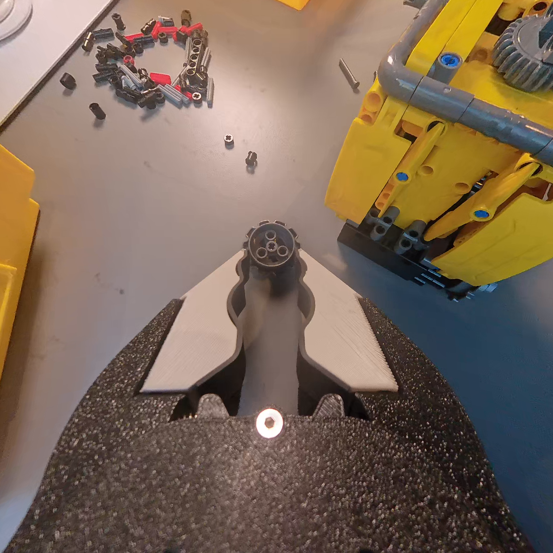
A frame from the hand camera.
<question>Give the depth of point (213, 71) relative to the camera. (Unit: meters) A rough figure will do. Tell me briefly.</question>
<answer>Point (213, 71) lies at roughly 0.20 meters from the camera.</answer>
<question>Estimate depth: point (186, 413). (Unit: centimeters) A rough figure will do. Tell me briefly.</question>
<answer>Measured from the camera, point (186, 413) is 6 centimeters away.</answer>
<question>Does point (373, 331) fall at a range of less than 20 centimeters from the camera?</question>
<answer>Yep.</answer>
